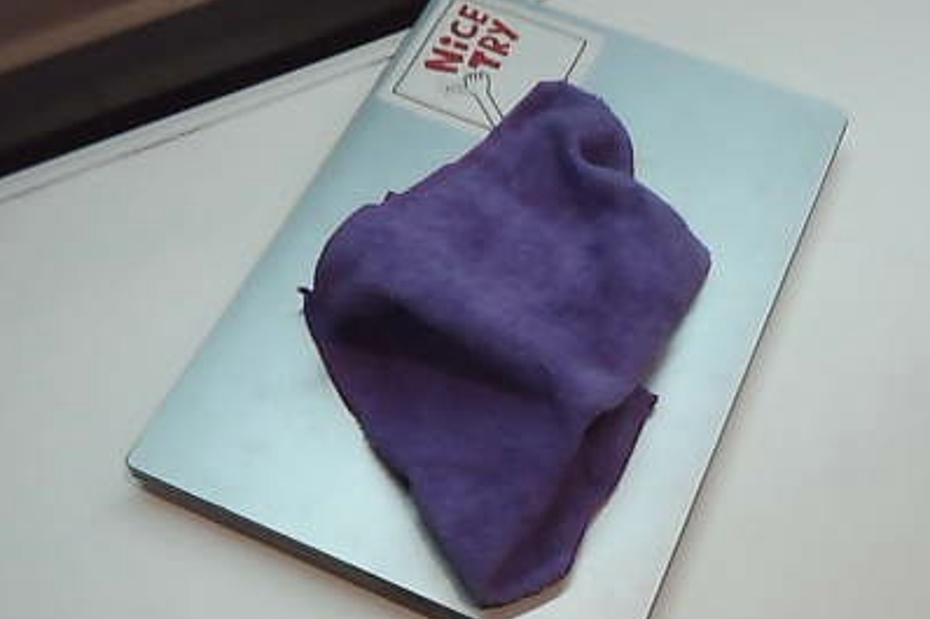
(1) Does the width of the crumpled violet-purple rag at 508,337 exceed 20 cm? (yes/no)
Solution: no
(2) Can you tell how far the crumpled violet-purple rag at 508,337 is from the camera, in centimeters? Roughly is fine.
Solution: about 41 cm
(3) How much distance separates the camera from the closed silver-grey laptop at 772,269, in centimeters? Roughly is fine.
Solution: about 50 cm
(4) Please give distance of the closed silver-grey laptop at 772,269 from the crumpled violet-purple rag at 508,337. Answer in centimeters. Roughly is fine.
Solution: about 16 cm
